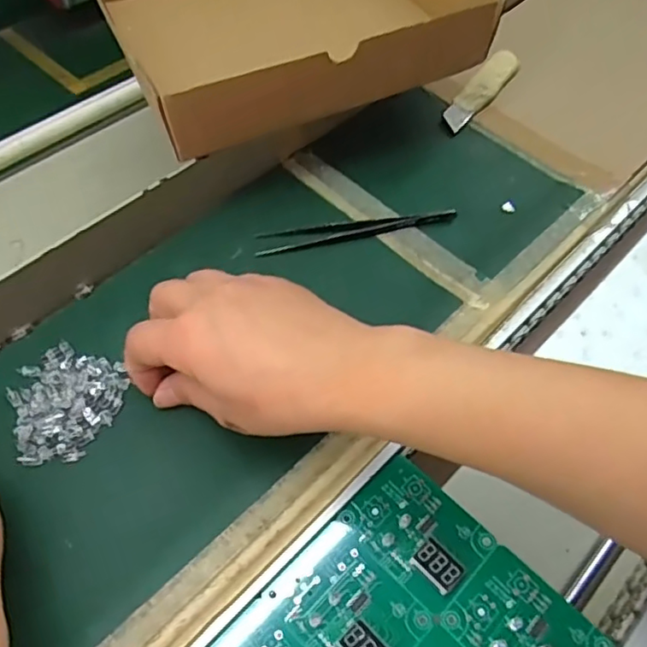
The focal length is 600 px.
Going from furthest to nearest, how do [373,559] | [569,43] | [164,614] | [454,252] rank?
[569,43] → [454,252] → [373,559] → [164,614]

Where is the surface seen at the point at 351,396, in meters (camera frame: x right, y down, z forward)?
(0.012, 0.031, 0.255)

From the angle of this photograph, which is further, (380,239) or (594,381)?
(380,239)

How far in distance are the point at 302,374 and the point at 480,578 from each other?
0.465ft

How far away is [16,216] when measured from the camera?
53.9 centimetres

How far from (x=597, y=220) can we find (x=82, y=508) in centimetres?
36.9

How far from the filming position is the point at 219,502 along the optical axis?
309 millimetres

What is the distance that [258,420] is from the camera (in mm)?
272

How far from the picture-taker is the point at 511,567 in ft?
0.98

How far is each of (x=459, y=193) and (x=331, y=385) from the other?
0.23 metres

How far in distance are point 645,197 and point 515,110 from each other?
0.14 meters

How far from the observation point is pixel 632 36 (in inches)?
20.52

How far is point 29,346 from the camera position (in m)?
0.35

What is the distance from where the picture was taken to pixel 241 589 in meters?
0.28

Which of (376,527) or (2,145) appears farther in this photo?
(2,145)

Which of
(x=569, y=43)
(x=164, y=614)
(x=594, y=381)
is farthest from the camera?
(x=569, y=43)

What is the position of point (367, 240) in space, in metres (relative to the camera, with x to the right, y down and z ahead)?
(0.030, -0.054, 0.400)

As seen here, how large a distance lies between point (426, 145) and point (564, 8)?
0.21 metres

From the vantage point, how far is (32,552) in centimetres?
28.7

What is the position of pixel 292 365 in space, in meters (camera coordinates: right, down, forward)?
(-0.013, 0.018, 0.260)

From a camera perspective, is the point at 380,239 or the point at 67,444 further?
the point at 380,239

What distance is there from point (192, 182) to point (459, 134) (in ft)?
0.69

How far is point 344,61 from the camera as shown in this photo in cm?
36.8
